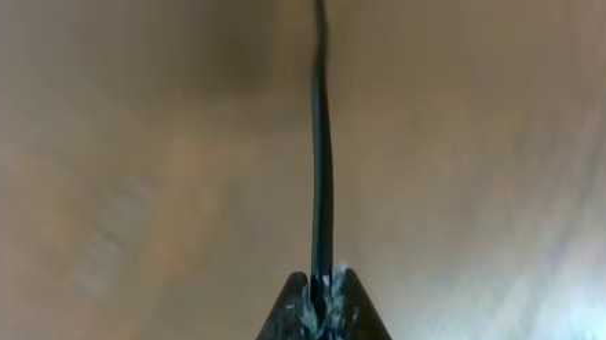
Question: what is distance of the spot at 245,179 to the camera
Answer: 244 millimetres.

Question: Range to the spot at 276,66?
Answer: 238 millimetres.

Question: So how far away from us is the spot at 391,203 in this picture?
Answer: 225 millimetres.

